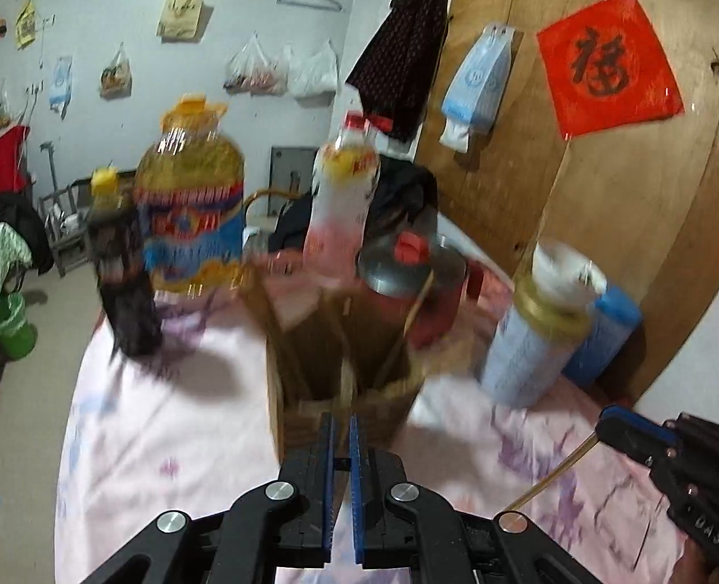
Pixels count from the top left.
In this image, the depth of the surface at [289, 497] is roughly 2.8 inches.
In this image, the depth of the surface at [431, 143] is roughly 45.0 inches.
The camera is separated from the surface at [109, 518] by 9.2 inches.
